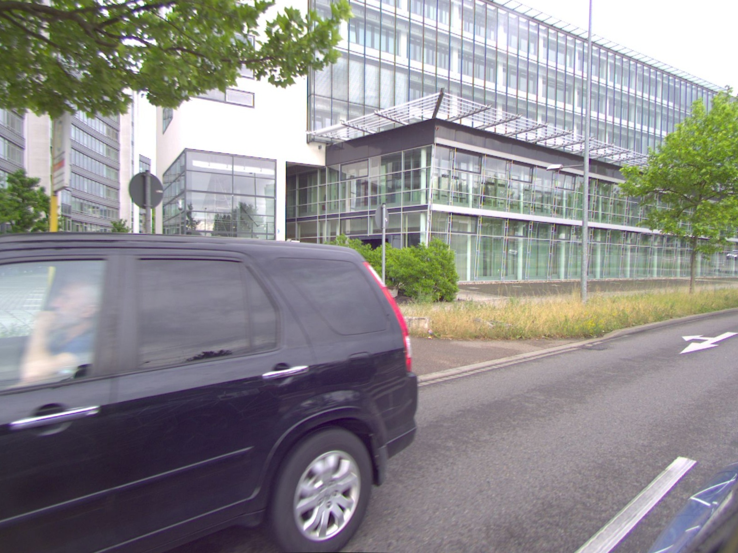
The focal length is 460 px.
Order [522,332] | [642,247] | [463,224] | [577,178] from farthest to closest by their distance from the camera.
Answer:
[642,247] → [577,178] → [463,224] → [522,332]

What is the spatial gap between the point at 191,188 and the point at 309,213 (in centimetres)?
1171

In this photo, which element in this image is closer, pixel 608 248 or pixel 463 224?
pixel 463 224

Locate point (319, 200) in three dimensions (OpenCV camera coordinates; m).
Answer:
(-3.48, -5.09, 31.70)

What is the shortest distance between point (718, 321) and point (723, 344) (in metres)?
5.70

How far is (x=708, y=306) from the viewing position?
1817 cm

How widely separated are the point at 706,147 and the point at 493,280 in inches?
476

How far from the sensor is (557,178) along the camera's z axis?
108 feet

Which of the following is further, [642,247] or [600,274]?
[642,247]

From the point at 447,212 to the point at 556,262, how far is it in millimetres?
13167

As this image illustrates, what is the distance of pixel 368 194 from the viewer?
2869 centimetres

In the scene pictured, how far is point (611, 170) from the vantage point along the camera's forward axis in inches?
1447

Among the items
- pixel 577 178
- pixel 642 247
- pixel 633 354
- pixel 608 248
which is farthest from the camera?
pixel 642 247

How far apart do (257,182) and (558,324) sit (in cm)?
2460

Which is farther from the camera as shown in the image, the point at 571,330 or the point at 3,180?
the point at 3,180

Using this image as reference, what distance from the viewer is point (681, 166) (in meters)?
22.2

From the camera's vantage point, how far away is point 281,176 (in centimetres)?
2950

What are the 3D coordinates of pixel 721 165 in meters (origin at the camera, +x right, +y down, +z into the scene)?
(14.76, -4.50, 20.29)

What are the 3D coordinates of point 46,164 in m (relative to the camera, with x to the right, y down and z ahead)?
(-39.59, -13.23, 53.47)

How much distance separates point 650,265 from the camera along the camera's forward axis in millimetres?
42903

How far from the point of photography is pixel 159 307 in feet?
6.38

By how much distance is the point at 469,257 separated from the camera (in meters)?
28.8

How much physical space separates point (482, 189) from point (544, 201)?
630 cm
